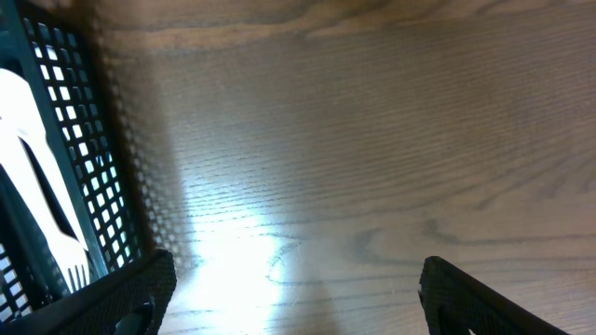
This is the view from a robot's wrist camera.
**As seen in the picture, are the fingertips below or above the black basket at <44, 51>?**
below

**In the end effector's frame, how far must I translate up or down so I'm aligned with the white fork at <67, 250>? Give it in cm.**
down: 10.3

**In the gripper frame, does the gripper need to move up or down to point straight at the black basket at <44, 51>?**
up

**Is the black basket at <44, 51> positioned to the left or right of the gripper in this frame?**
left

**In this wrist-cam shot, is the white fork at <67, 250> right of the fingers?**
no

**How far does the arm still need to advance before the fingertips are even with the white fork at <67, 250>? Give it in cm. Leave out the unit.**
13.2

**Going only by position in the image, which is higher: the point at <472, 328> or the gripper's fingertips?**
the gripper's fingertips

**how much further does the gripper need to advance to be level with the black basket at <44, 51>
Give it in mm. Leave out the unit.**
112

